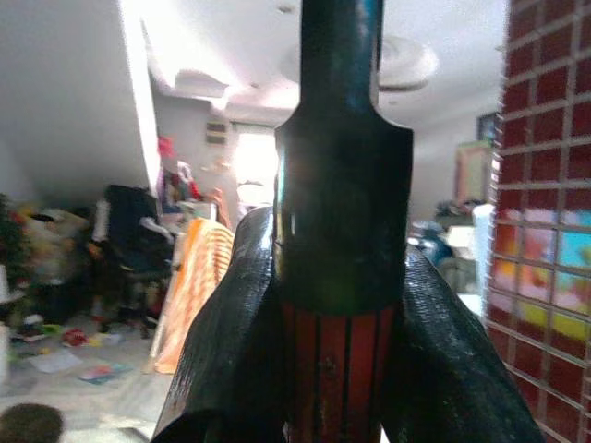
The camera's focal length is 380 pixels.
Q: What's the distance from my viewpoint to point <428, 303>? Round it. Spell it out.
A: six centimetres
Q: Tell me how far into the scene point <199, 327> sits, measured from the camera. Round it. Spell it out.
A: six centimetres
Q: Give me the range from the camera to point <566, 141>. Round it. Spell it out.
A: forty-three centimetres
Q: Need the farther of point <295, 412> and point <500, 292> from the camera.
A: point <500, 292>
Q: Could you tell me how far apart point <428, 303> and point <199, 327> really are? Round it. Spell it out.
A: four centimetres
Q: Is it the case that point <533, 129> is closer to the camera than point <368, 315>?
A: no
